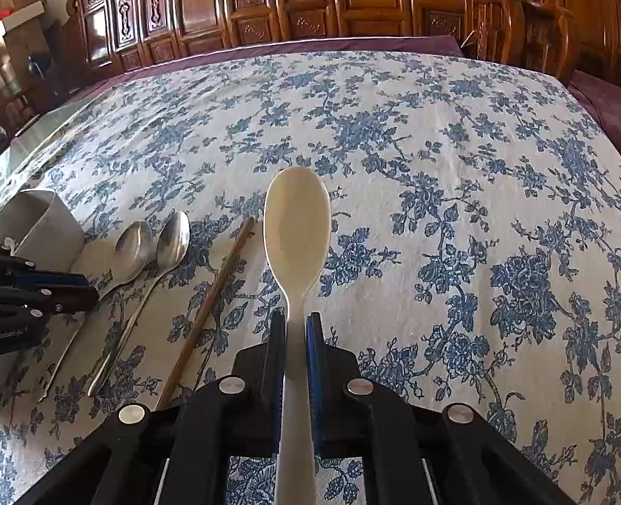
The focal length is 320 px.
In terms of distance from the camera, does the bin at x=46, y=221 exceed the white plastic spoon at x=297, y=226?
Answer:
Yes
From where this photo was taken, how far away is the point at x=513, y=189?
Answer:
Approximately 9 inches
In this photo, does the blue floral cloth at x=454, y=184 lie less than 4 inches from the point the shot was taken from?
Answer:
No
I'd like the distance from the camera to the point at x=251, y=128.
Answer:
Approximately 13 inches
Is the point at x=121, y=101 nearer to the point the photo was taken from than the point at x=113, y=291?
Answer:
No
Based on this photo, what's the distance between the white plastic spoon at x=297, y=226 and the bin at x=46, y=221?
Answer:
Approximately 8 inches
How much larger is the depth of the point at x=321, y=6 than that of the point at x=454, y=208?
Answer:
Approximately 27 inches
